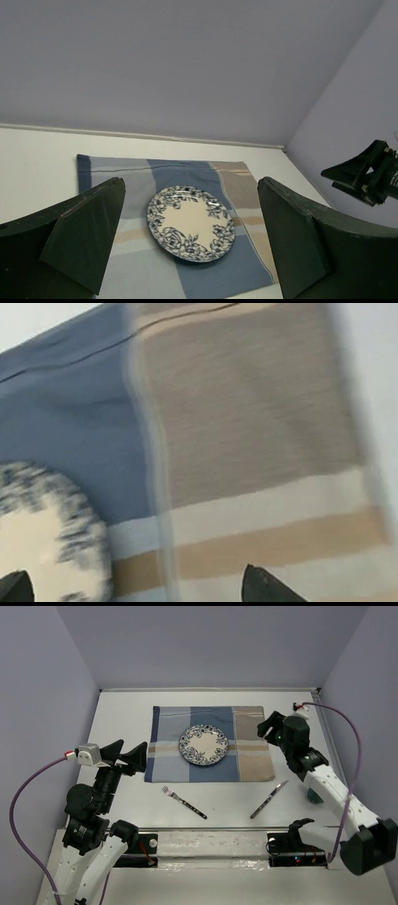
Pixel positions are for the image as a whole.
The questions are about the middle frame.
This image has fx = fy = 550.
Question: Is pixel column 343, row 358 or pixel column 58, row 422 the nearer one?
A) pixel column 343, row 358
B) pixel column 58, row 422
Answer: A

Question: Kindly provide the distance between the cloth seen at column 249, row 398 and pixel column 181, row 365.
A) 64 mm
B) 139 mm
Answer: A

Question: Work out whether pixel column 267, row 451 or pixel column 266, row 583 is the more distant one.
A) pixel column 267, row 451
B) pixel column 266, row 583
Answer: A

